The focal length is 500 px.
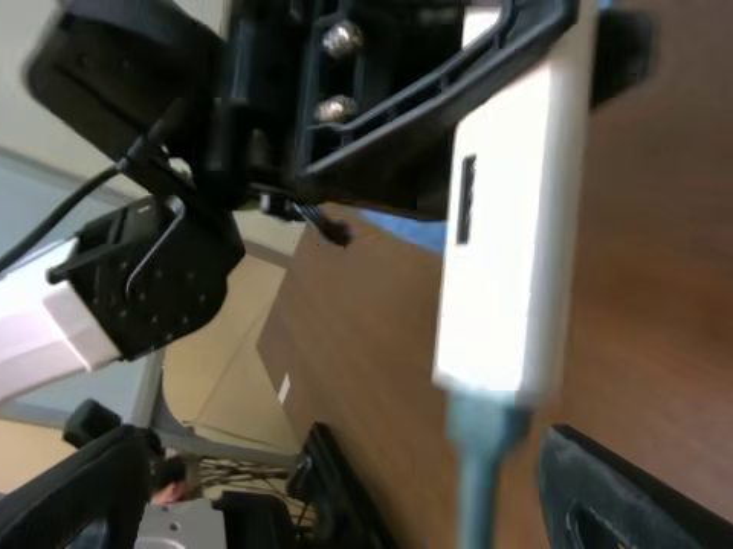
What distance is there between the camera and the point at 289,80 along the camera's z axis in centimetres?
16.1

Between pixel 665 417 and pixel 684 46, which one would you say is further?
pixel 684 46

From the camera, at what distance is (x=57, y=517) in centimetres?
6.7

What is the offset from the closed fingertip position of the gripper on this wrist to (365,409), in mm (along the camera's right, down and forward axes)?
(3, 119, 456)

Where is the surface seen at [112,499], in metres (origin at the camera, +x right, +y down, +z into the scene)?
(-0.042, 0.037, 0.080)

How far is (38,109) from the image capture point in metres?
1.323

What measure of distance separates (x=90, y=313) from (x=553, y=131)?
0.216m

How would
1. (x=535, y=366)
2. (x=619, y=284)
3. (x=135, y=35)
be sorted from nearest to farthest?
(x=535, y=366) → (x=135, y=35) → (x=619, y=284)

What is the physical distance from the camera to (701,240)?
0.306 meters

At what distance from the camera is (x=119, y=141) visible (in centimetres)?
17.8

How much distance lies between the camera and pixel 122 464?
0.276 ft

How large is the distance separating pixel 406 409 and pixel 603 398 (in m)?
0.209

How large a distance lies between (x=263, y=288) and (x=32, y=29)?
964mm

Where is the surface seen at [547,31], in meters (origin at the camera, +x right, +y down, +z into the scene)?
(0.036, -0.049, 0.103)

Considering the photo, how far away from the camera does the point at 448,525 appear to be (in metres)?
0.402

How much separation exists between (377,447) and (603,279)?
283 mm

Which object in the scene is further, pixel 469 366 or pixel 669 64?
pixel 669 64

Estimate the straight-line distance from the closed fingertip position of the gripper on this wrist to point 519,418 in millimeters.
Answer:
40

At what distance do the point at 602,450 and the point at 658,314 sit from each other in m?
0.269

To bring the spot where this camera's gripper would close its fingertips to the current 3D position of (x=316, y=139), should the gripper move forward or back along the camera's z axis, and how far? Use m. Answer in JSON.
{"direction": "forward", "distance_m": 0.050}

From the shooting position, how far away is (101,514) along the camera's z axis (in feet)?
0.252

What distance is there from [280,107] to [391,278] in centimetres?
44.0

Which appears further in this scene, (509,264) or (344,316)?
(344,316)

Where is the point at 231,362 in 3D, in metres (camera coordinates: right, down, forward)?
(-0.411, 0.266, 1.494)

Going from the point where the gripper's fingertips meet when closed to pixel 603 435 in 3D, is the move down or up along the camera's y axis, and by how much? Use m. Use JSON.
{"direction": "down", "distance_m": 0.070}

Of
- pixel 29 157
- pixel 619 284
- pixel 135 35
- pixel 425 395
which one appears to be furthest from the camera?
pixel 29 157

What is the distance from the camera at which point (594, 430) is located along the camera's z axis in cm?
32.4
